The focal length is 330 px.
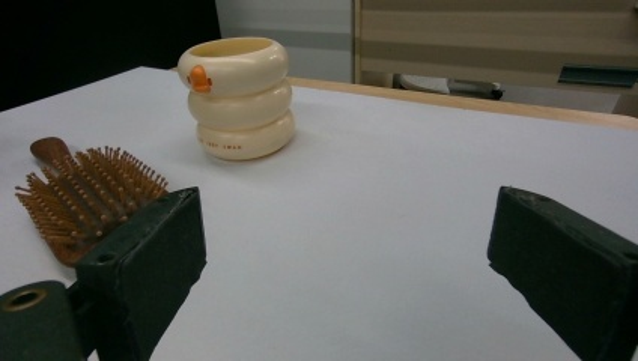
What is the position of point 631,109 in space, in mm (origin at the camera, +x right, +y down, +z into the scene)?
(1072, -243, 1114)

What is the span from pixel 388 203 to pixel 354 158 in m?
0.07

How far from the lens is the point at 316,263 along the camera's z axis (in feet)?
0.70

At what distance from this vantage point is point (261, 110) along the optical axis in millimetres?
300

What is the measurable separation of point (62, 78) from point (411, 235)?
4.964ft

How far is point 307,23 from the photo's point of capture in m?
1.48

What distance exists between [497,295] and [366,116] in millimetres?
260

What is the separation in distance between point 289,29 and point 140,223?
1.63 metres

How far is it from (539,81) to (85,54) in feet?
5.79

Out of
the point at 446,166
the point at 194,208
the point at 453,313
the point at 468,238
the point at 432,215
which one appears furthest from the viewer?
the point at 446,166

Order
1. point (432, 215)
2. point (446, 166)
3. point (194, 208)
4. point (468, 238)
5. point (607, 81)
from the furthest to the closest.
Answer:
point (607, 81), point (446, 166), point (432, 215), point (468, 238), point (194, 208)

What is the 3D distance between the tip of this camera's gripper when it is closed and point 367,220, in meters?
0.14

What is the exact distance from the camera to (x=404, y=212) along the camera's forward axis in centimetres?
24.8

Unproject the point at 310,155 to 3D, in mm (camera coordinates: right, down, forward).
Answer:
(-7, -24, 328)

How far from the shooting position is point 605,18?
103.8 centimetres

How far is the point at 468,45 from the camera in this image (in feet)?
4.17

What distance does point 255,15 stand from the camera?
158.0 cm

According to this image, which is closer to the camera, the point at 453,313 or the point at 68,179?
the point at 453,313

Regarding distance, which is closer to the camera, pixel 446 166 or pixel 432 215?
pixel 432 215

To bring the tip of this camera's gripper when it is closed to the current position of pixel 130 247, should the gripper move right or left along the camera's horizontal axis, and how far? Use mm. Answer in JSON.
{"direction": "left", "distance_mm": 46}

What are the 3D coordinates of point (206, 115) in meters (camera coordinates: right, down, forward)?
(-0.101, -0.059, 0.296)

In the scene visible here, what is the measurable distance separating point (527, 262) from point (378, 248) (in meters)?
0.14

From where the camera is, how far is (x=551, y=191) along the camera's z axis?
25.6 cm

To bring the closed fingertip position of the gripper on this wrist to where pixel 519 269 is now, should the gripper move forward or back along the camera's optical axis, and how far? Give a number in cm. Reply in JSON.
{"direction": "back", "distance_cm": 2.7}

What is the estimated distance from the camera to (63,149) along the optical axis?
34.0cm

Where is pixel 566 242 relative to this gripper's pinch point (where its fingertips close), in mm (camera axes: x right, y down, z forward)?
(46, 7, -41)
